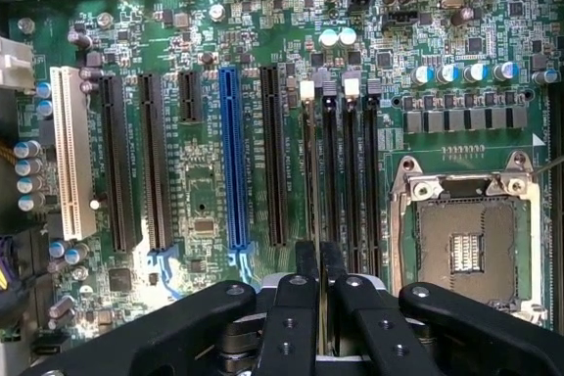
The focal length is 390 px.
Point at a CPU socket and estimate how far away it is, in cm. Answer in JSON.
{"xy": [464, 244], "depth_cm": 19.8}
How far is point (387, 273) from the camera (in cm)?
20.1
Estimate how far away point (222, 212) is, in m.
0.205
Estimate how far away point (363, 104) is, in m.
0.194
